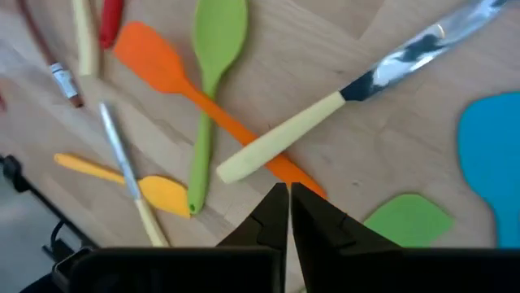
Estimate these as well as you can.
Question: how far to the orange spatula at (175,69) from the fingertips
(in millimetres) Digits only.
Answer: 141

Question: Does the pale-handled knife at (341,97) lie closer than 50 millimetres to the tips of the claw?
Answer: no

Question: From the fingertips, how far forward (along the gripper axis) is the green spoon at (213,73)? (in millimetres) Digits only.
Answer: 111

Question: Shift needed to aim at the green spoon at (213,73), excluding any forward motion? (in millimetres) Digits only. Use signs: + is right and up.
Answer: [-47, +38]

